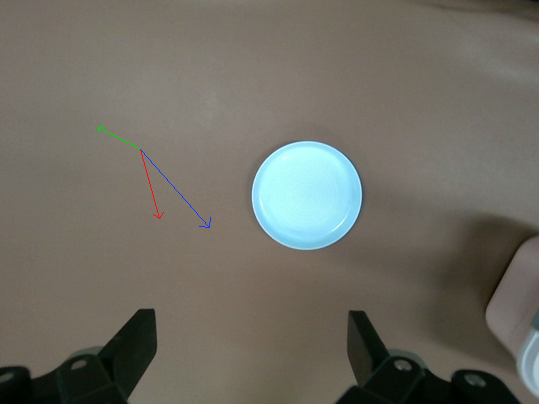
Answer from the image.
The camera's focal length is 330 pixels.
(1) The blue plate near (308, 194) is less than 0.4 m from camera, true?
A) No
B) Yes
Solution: A)
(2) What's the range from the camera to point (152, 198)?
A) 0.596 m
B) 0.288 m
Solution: A)
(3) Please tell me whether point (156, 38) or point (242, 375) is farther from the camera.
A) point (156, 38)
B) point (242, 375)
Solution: B)
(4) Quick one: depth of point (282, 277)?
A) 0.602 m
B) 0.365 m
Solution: A)
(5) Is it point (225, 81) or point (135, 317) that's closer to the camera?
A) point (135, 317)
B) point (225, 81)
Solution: A)
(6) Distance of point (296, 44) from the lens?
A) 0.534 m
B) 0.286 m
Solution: A)
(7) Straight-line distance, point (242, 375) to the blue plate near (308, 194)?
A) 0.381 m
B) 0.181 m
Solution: A)
